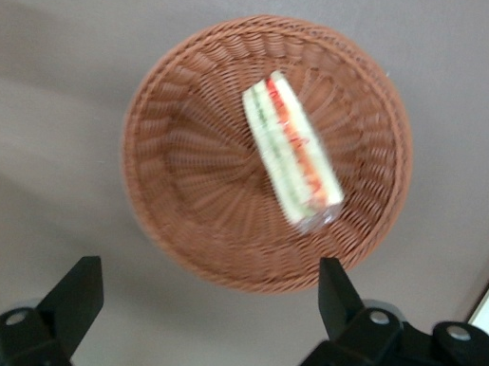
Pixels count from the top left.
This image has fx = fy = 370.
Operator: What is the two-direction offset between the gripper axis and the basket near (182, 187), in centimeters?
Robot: left 5 cm / down 4 cm
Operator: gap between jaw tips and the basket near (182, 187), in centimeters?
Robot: roughly 27 cm
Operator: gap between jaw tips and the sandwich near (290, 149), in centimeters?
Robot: roughly 18 cm
